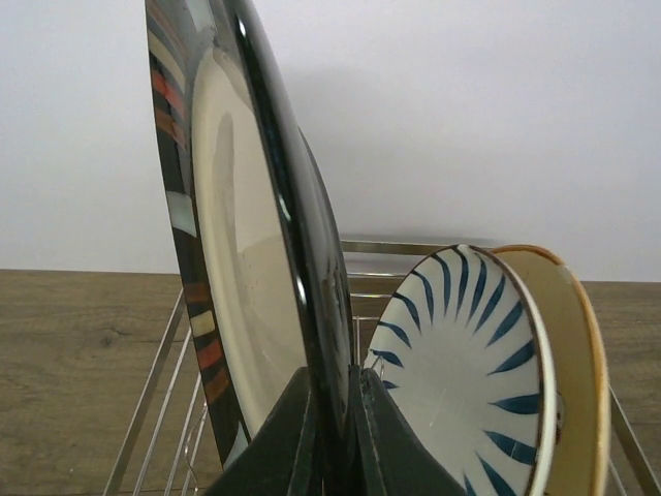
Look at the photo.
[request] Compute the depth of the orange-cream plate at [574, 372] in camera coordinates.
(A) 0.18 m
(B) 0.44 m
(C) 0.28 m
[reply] A
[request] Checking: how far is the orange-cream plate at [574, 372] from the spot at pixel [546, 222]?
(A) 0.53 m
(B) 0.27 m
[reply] B
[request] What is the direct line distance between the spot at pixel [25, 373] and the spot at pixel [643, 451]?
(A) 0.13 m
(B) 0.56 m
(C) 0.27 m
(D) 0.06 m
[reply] B
